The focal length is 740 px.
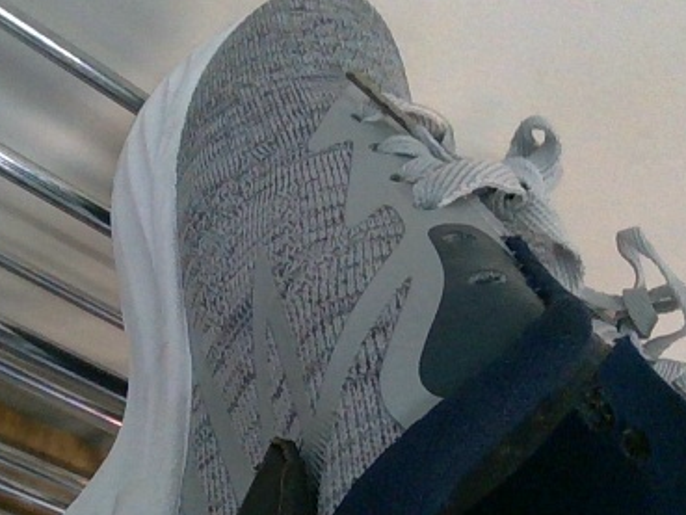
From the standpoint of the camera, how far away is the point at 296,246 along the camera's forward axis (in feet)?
0.41

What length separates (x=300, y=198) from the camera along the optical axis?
0.441ft

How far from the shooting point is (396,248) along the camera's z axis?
0.363 ft

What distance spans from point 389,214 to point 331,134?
0.106 ft

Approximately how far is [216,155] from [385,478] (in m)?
0.10

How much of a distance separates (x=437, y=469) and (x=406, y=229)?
0.04 m

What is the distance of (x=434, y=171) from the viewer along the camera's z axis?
0.411 ft

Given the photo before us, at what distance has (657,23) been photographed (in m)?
0.29

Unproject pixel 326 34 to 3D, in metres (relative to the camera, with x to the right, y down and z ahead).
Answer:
(-0.004, -0.053, 0.182)

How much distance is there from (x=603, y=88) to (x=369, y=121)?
198 mm

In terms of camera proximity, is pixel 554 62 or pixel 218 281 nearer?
pixel 218 281

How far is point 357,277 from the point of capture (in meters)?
0.11

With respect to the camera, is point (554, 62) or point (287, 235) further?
point (554, 62)

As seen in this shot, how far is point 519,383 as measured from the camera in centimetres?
8.5

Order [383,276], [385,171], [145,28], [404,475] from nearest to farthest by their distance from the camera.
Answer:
[404,475]
[383,276]
[385,171]
[145,28]

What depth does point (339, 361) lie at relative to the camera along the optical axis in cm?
9.7

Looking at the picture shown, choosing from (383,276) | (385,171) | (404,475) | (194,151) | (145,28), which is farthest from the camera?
(145,28)

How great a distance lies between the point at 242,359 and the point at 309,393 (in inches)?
0.95

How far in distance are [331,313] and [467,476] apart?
34 millimetres

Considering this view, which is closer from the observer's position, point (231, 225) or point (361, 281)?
point (361, 281)

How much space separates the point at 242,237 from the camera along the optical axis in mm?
139

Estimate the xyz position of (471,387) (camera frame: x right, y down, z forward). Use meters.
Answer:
(0.014, 0.015, 0.084)

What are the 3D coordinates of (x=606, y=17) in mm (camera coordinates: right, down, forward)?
(94, -86, 289)
